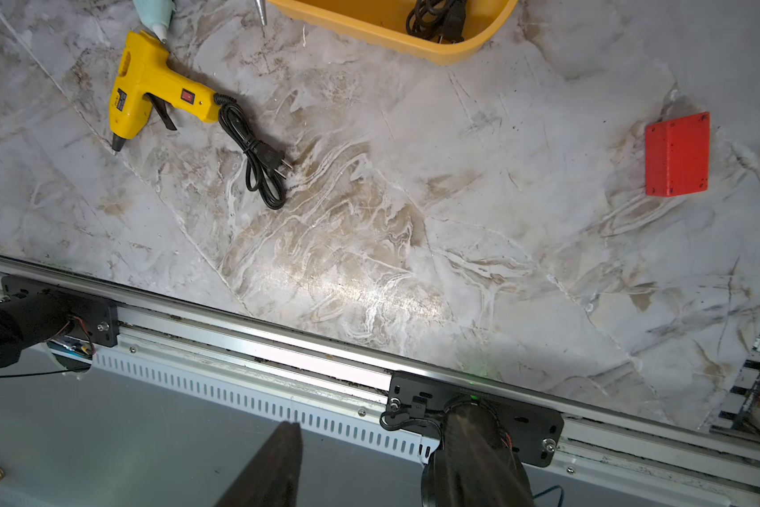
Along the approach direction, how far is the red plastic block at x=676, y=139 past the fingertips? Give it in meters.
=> 0.198 m
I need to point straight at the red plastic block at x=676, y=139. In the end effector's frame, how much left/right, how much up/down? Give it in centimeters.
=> right 24.2 cm / up 6.5 cm
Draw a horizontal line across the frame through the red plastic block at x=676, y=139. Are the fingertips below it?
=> yes
